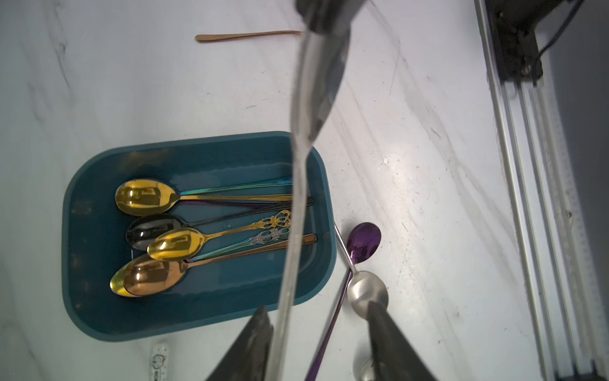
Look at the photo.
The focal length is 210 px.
I'm trying to figure out if the point at (174, 293) or the point at (523, 162) is closer to the camera. Which? point at (174, 293)
Of the point at (538, 57) and the point at (376, 252), which lies nearer to the camera? point at (376, 252)
Estimate depth: the point at (151, 73). Measure in cm. Roughly is fine. Just the number. 28
Tell me how far into the scene the point at (320, 319) sits, measured from the camera. Measure in cm. Roughly is fine. Just the number. 26
Need depth of the point at (411, 259) from the camera. Measure in cm. Roughly is fine. Just the number. 29
